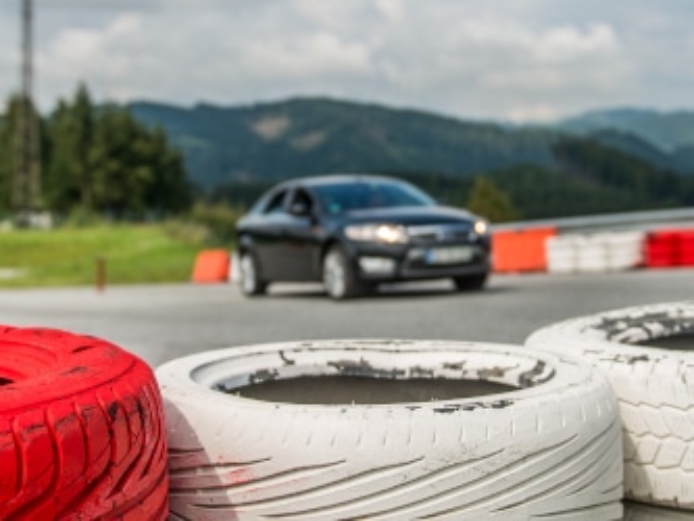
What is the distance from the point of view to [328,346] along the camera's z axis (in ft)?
11.2

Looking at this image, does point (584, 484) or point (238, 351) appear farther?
point (238, 351)

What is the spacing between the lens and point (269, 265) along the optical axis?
14.0m

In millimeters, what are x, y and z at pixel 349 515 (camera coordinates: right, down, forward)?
(5, 549, 2280)

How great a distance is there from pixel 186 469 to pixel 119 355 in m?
0.30

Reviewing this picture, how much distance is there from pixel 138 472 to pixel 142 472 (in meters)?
0.02

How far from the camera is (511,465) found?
2336 mm

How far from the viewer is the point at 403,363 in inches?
131

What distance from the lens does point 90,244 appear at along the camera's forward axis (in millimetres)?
61449

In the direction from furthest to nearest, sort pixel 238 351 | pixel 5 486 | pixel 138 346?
pixel 138 346 > pixel 238 351 > pixel 5 486

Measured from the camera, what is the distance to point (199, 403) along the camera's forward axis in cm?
249

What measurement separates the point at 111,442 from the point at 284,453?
1.44 feet

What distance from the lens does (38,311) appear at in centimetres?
1395

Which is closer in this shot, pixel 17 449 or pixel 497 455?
pixel 17 449

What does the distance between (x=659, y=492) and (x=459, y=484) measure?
76 cm

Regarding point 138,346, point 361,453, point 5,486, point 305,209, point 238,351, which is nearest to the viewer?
point 5,486

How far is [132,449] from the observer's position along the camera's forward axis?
209 centimetres

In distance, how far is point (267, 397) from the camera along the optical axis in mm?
3320

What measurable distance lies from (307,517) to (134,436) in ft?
1.44

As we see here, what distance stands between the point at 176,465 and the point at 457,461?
659mm

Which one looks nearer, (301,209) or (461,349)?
(461,349)

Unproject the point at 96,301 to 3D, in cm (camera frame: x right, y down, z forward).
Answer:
(-376, 61, 1604)

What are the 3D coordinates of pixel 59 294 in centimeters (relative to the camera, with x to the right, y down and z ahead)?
(-526, 63, 1955)
